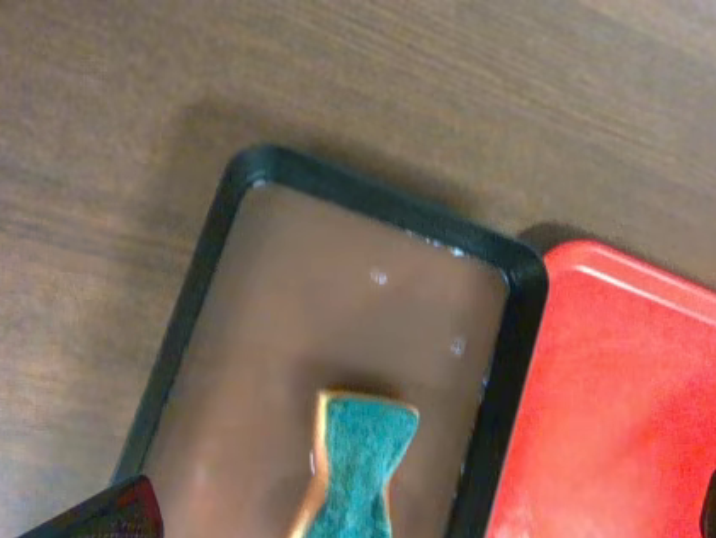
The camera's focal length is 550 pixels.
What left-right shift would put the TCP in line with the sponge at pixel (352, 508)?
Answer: 4.2 centimetres left
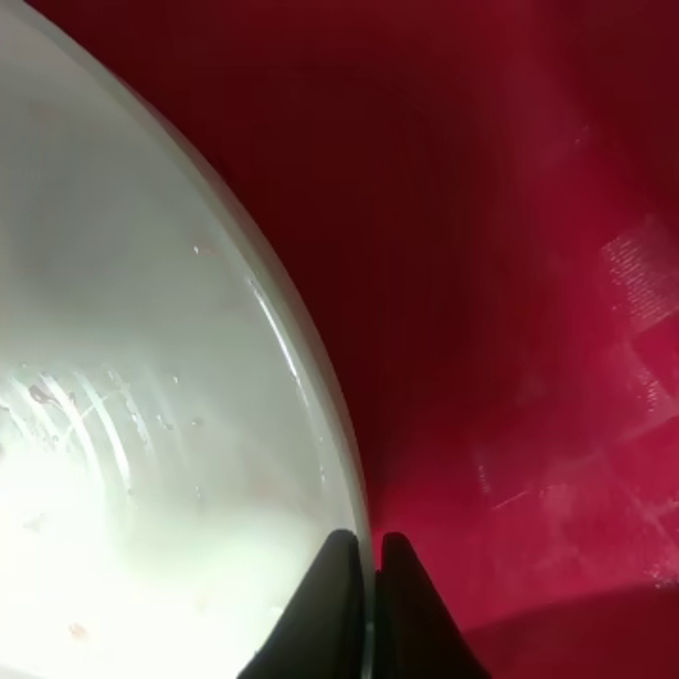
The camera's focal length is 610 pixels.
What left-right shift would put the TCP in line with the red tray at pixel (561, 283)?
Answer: 2.7 centimetres right
